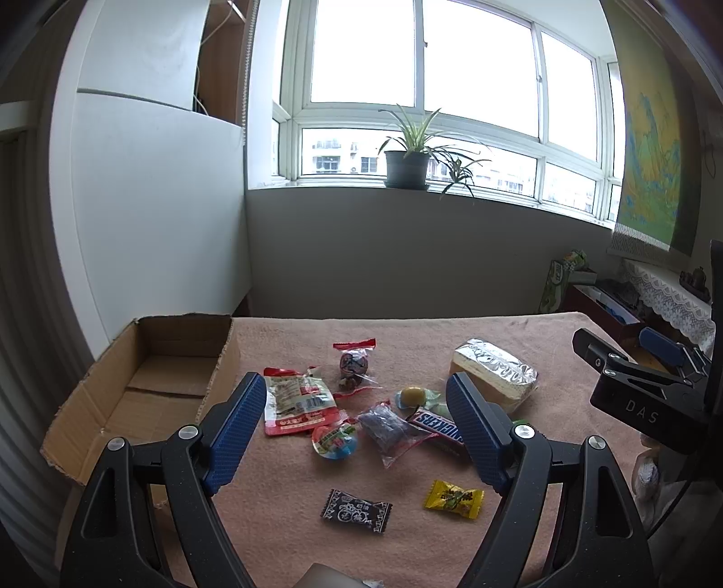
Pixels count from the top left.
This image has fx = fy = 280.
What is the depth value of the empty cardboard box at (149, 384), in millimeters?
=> The depth is 272 millimeters.
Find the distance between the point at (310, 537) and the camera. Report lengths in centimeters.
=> Somewhere near 15.2 centimeters.
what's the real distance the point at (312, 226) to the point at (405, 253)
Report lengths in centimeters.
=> Best guess: 30.5 centimeters.
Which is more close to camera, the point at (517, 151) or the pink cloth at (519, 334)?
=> It's the pink cloth at (519, 334).
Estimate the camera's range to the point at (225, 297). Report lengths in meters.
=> Depth: 0.674 meters.
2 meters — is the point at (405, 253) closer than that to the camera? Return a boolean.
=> true
